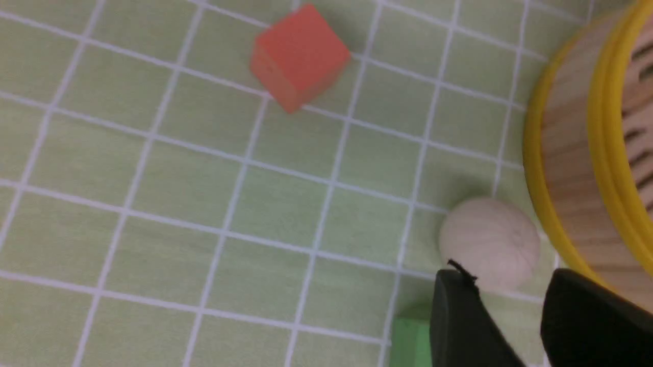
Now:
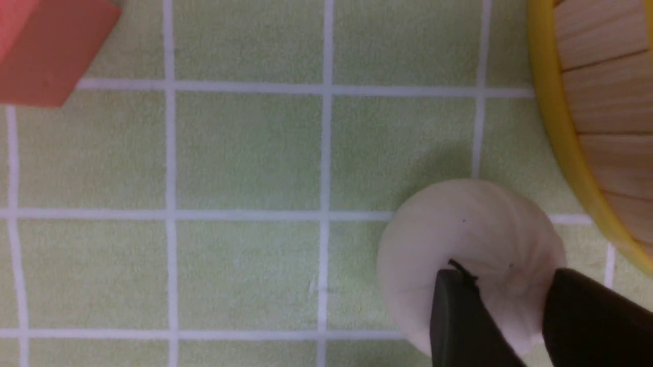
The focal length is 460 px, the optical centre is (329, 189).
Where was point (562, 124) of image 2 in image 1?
[539, 182]
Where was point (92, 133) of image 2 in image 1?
[303, 131]
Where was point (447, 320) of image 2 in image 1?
on the gripper
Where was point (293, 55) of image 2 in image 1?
[411, 121]
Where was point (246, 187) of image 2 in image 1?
[374, 178]
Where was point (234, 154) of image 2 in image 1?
[372, 160]
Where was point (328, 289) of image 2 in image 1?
[406, 245]
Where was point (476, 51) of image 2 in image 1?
[499, 141]
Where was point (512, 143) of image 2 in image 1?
[512, 191]
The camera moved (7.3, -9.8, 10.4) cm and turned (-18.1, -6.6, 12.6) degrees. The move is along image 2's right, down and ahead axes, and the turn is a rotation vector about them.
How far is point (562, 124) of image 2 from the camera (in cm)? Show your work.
Same point in image 1: (539, 182)
Lens distortion: small
Corrected for the turn = (539, 182) rotated by (18.1, 6.6, -12.6) degrees = (601, -34)
Shift in y = -34 − 124 = -158 px
Pixels from centre = -34 − 189 = -223 px
Depth = (focal length × move down − pixels from centre × move ahead) / shift = (460 × (-9.8) − (-223) × 10.4) / (-158) = (-4508 − (-2319.2)) / (-158) = -2188.8 / (-158) = 13.9 cm
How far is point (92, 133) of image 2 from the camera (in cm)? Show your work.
Same point in image 1: (303, 131)
Lens distortion: small
Corrected for the turn = (303, 131) rotated by (18.1, 6.6, -12.6) degrees = (326, -25)
Shift in x = 326 − 92 = 234 px
Pixels from centre = 326 − 329 = -3 px
Depth = (focal length × move right − pixels from centre × move ahead) / shift = (460 × 7.3 − (-3) × 10.4) / 234 = (3358 − (-31.2)) / 234 = 3389.2 / 234 = 14.5 cm
